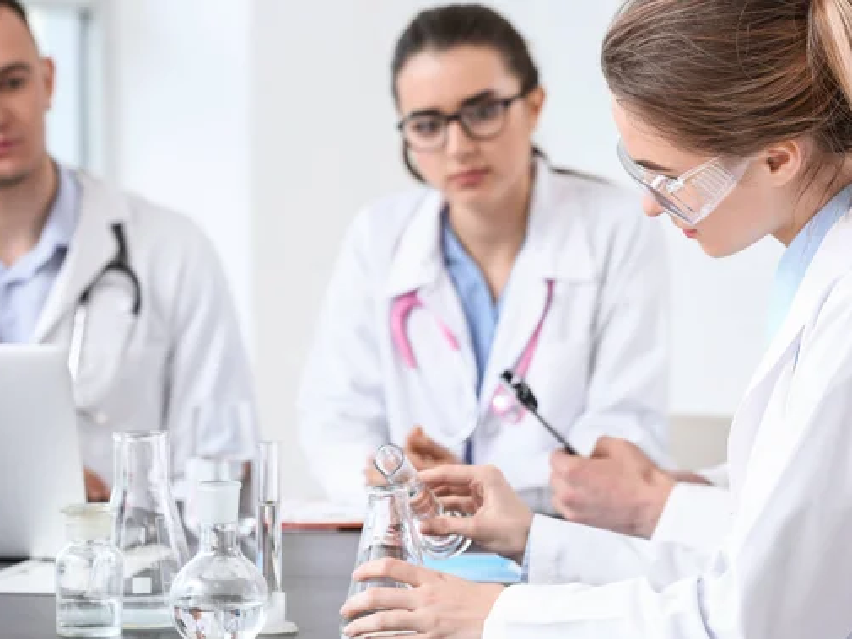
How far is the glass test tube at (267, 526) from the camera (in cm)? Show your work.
Endpoints: (268, 440), (271, 594)
Actual span ~ 13.3 cm
Apparent span = sqrt((271 - 268)**2 + (594 - 440)**2) = 154 px
Focal length ~ 2160 px
Depth = focal length * actual span / apparent span = 2160 * 13.3 / 154 = 186.5 cm
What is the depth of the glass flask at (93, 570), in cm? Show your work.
Endpoints: (88, 503), (88, 637)
Actual span ~ 11.5 cm
Apparent span = 637 - 503 = 134 px
Depth = focal length * actual span / apparent span = 2160 * 11.5 / 134 = 185.4 cm
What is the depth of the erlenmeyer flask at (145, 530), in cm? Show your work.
Endpoints: (140, 431), (159, 628)
Actual span ~ 17.2 cm
Apparent span = sqrt((159 - 140)**2 + (628 - 431)**2) = 198 px
Depth = focal length * actual span / apparent span = 2160 * 17.2 / 198 = 187.6 cm
